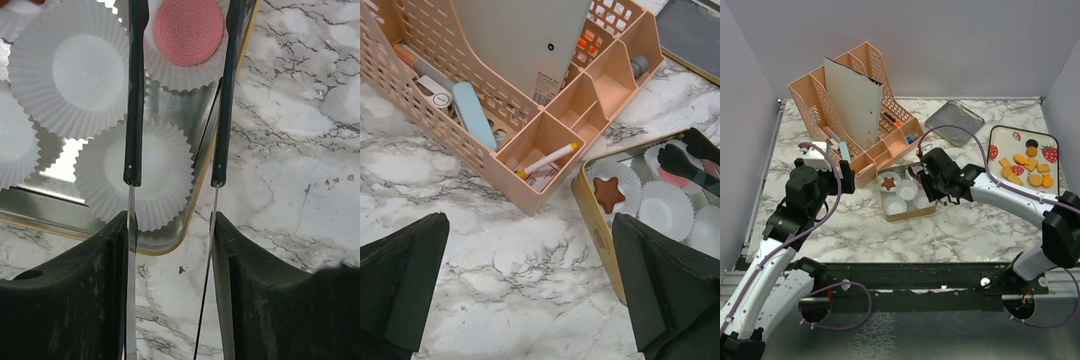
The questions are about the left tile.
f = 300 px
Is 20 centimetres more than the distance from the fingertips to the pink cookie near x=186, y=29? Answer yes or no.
Yes
